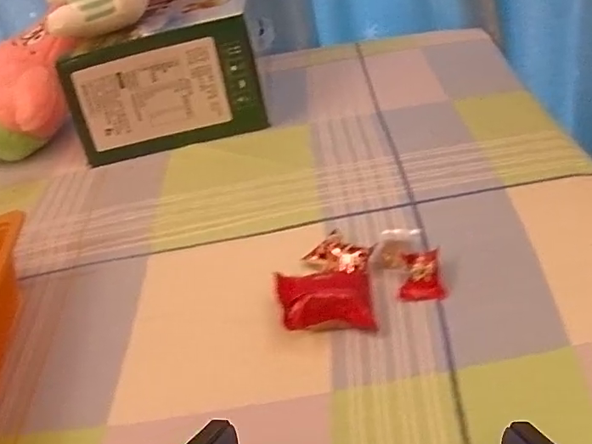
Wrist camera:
Could you tell me whether the small candy near (317, 301) would fit into a gap 0.74 in wide? Yes or no? -> no
Compare the depth of the small candy near (317, 301) and the pink plush near (14, 83). Which is farther? -> the pink plush
How long is the small candy near (317, 301) from one end to the other? Round it. -> 2 in
